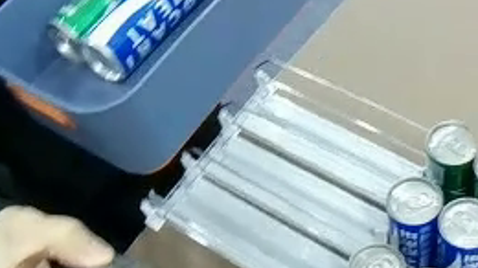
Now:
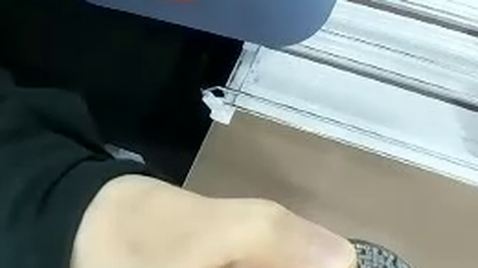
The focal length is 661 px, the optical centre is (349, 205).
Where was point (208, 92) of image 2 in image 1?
[145, 202]
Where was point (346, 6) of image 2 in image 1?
[269, 158]
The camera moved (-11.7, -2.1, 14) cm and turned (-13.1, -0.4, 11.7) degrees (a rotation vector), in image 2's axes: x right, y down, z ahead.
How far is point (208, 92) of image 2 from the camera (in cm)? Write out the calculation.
Same point in image 1: (145, 202)
Lens distortion: too large to triangulate
Estimated depth ≈ 59.4 cm
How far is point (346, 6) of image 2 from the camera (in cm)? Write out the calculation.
Same point in image 1: (269, 158)
Lens distortion: too large to triangulate
Estimated depth ≈ 62.7 cm
